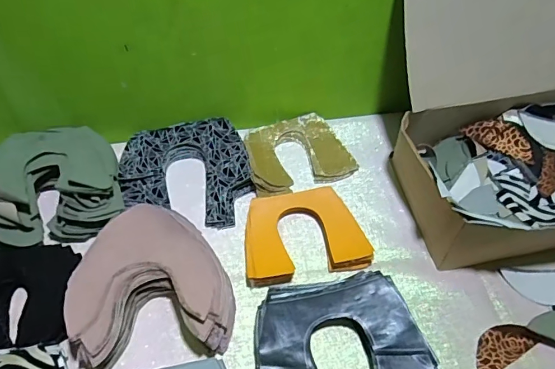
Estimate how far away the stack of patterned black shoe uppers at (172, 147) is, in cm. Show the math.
Edge pixels: (118, 173), (250, 173)
Actual span: about 19.8 cm
Apparent span = 250 - 118 = 132 px
Focal length: about 450 px
Depth = focal length * actual span / apparent span = 450 * 19.8 / 132 = 67.5 cm
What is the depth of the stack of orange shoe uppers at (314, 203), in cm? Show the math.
Edge pixels: (245, 270), (373, 248)
Actual span: about 17.6 cm
Apparent span = sqrt((373 - 245)^2 + (270 - 248)^2) = 130 px
Depth = focal length * actual span / apparent span = 450 * 17.6 / 130 = 60.9 cm
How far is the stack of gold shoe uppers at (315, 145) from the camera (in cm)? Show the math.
Edge pixels: (252, 182), (351, 154)
Actual span: about 16.2 cm
Apparent span = sqrt((351 - 252)^2 + (182 - 154)^2) = 103 px
Depth = focal length * actual span / apparent span = 450 * 16.2 / 103 = 70.8 cm
